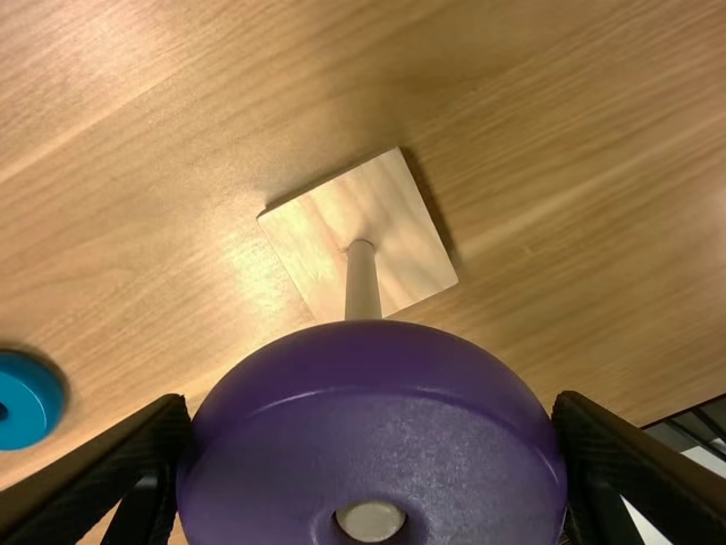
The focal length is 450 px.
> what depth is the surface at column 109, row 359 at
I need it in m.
About 0.283 metres from the camera.
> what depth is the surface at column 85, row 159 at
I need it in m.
About 0.239 metres from the camera.
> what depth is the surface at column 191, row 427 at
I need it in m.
About 0.082 metres from the camera.
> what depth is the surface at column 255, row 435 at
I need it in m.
About 0.072 metres from the camera.
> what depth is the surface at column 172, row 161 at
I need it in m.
About 0.241 metres from the camera.
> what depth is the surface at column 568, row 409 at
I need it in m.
About 0.078 metres from the camera.
